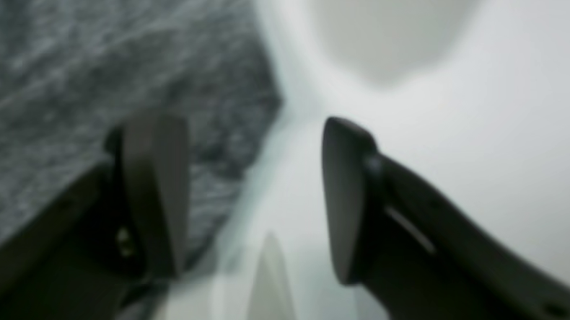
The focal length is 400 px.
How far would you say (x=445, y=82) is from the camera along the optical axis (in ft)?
0.565

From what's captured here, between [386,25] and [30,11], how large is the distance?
0.155 meters

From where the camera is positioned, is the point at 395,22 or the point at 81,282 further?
the point at 395,22

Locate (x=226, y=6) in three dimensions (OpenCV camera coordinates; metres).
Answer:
(-0.027, -0.069, 0.180)

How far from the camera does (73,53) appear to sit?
0.516ft

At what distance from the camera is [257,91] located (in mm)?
170

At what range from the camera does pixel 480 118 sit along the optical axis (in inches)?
6.61

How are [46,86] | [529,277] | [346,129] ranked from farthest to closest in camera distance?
[46,86] → [346,129] → [529,277]

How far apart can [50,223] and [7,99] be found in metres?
0.108

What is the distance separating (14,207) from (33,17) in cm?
8.2

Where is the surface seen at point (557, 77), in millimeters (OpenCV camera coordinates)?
(112, -34, 172)

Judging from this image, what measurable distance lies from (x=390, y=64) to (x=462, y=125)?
3.9 centimetres

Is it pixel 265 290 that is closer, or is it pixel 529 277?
pixel 529 277

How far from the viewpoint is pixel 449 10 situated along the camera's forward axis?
0.593 feet

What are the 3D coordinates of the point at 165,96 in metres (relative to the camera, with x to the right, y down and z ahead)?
(-0.050, -0.027, 0.164)

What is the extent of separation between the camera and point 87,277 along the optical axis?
7.4 centimetres

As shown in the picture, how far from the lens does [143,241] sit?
8.7 centimetres

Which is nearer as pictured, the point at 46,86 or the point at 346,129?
the point at 346,129

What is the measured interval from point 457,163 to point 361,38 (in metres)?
0.067

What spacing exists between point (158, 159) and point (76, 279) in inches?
1.13

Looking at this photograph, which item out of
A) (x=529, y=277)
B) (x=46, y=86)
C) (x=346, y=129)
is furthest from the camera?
(x=46, y=86)

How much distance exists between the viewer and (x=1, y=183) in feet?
0.482

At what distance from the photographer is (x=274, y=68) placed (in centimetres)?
17.4
